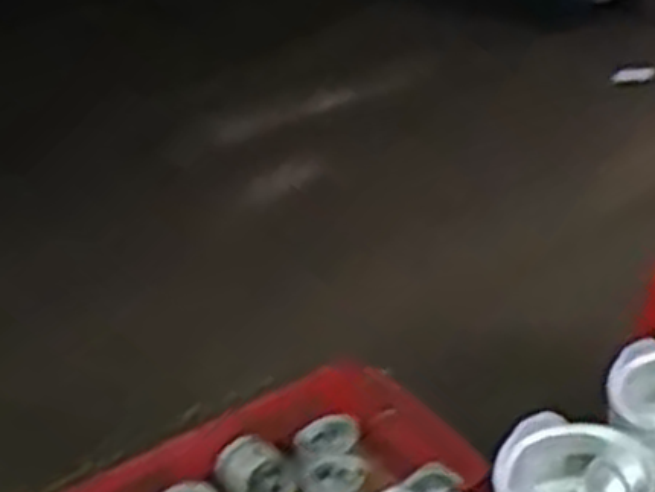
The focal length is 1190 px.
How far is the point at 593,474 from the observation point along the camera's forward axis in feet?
2.44

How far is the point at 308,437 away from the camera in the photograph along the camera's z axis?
1.99 meters

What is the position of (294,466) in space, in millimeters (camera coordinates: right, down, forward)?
(-53, 361, 1940)

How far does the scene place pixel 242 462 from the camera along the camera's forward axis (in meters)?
1.91

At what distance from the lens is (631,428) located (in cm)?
74.9

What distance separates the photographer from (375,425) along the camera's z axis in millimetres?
2114

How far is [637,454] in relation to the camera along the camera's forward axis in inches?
28.47

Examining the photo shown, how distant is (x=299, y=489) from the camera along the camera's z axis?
1.95m

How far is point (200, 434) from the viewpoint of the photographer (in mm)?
1992

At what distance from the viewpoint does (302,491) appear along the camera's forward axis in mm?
1956
